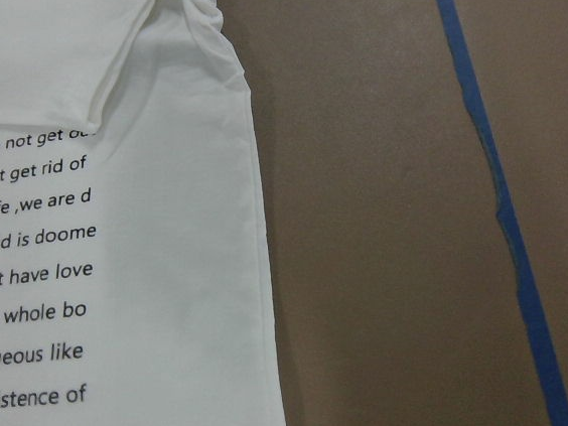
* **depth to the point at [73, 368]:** 0.25 m
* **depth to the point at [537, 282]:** 0.23 m
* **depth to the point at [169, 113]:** 0.29 m
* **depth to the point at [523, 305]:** 0.22 m
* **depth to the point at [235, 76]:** 0.28 m
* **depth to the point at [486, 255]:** 0.23 m
